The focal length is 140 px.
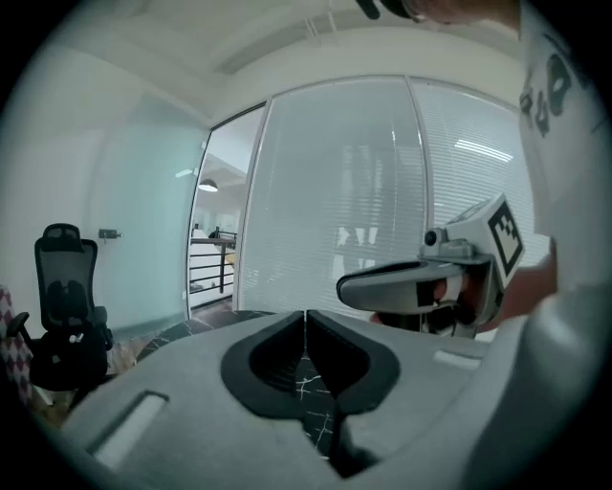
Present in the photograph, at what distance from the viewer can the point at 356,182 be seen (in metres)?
0.743

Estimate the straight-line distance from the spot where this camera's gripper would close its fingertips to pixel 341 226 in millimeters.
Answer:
694

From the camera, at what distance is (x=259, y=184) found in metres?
1.008

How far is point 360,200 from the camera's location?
73.1 centimetres

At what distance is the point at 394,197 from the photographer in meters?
0.664

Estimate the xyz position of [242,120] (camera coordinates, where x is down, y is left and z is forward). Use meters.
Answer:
(-1.362, 0.703, 1.264)

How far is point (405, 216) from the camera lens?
63.9 cm

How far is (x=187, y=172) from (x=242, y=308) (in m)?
1.624

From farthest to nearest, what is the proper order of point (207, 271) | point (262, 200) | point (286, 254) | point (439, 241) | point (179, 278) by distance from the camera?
point (207, 271) → point (179, 278) → point (262, 200) → point (286, 254) → point (439, 241)

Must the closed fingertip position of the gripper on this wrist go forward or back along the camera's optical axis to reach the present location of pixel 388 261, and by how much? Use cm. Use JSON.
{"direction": "forward", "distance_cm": 55.0}

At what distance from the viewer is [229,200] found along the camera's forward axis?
239.3 cm

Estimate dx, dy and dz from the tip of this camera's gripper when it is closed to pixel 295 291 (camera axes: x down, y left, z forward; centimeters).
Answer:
(25.1, 6.3, 73.3)

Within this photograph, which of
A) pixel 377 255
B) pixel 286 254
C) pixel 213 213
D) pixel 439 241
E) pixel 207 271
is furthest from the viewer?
pixel 213 213

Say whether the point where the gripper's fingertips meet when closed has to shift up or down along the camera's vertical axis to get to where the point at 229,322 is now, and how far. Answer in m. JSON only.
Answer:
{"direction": "down", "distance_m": 0.357}

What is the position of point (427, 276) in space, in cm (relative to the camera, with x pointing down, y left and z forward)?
(2.5, -8.9, 8.5)

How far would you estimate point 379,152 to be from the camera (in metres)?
0.695

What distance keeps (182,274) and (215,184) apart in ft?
4.843

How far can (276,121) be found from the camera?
3.258 feet

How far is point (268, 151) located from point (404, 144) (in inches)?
36.91

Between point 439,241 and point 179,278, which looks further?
point 179,278

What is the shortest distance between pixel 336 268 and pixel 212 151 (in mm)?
2278

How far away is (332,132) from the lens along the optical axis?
806 millimetres

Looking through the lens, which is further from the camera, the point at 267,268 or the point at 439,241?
the point at 267,268

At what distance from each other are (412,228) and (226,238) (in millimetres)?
2594

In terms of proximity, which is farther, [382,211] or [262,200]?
[262,200]

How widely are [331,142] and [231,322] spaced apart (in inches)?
46.65

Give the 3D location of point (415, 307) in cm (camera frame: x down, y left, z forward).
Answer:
(5.0, -8.2, 8.6)
